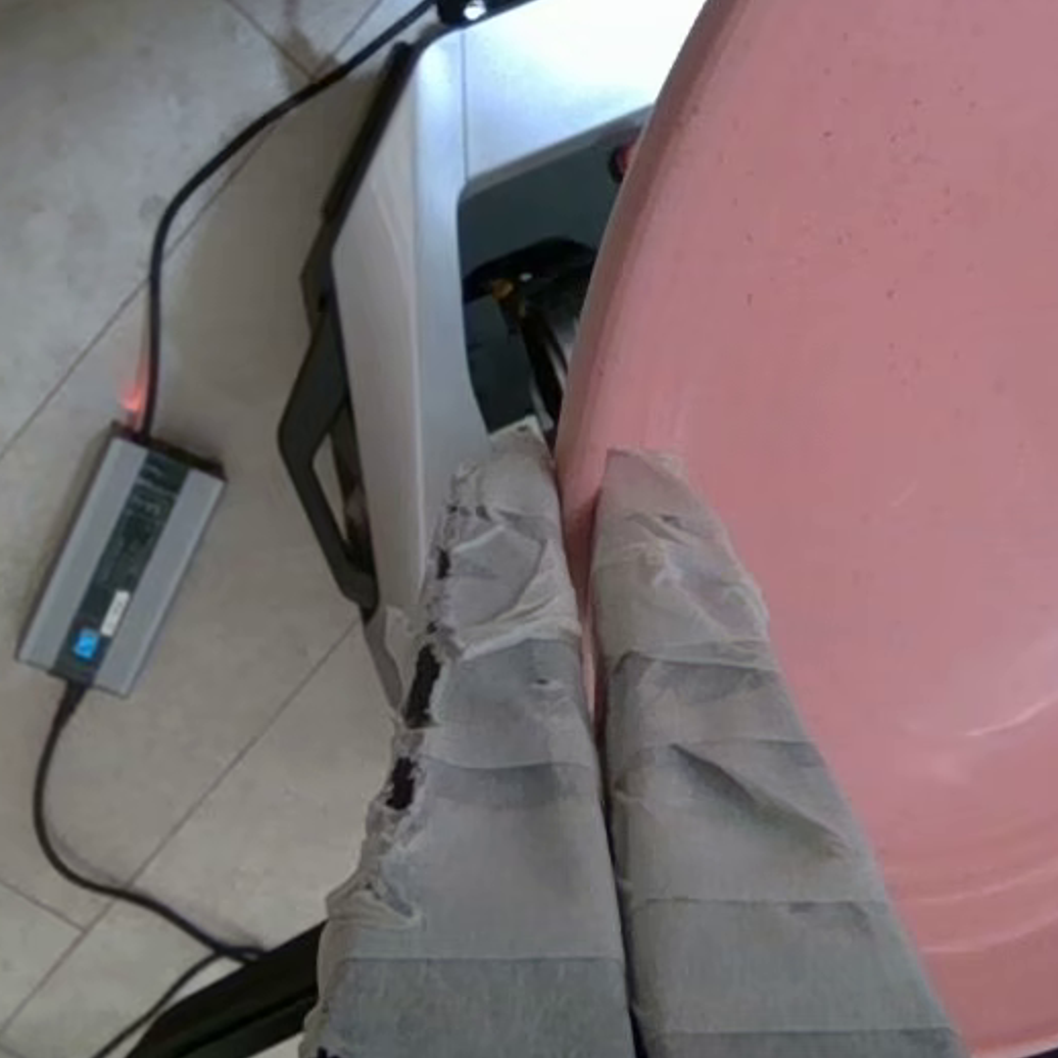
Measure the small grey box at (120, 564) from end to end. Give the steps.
Physical span ≈ 21.3 cm
Edges: (70, 680), (171, 450)
Span in pixels = √((171 - 70)² + (680 - 450)²) = 251 px
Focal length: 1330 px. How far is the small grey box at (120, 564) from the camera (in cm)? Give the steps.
Distance from the camera = focal length × physical span / span in pixels = 1330 × 21.3 / 251 = 112.9 cm
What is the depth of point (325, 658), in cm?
121.2
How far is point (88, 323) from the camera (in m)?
1.067
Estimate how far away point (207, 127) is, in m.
1.041
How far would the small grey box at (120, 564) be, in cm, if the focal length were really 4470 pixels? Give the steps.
Distance from the camera = focal length × physical span / span in pixels = 4470 × 21.3 / 251 = 379.3 cm
